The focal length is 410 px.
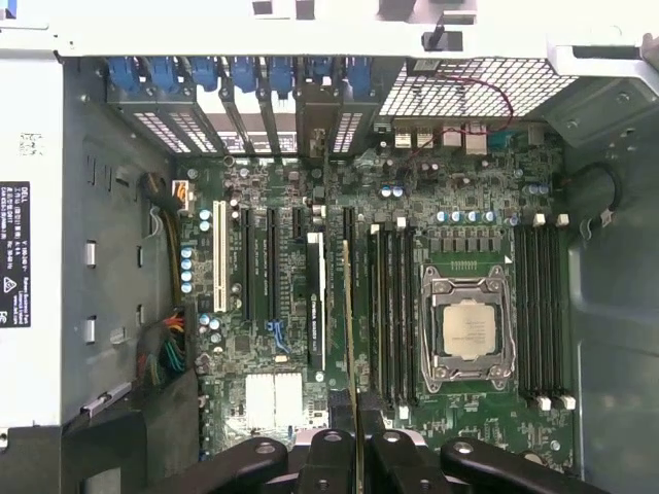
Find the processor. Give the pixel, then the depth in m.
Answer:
[470,329], 0.329 m

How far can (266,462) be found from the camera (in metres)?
0.101

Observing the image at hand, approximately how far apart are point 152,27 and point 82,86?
1.96 inches

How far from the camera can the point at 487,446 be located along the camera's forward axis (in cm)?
10.8

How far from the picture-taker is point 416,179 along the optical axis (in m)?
0.338

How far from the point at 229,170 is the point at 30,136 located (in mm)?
160

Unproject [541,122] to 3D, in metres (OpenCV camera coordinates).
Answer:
(0.167, -0.102, 0.316)

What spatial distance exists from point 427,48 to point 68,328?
20.9cm

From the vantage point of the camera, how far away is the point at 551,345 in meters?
0.337

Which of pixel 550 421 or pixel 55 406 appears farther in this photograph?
pixel 550 421

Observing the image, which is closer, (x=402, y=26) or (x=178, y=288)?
(x=402, y=26)

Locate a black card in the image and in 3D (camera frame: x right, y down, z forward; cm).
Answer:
(314, 298), at (-0.8, 2.9, 26.1)

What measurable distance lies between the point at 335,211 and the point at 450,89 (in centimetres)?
12.7

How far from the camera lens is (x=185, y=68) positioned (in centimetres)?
21.3

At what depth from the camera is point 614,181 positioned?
28.8 cm

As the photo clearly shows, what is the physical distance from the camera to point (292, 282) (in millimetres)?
329

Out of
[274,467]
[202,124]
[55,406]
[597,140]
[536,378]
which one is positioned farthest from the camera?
[536,378]

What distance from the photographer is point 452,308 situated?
329mm

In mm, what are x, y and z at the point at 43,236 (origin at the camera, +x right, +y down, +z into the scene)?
(-126, -7, 179)
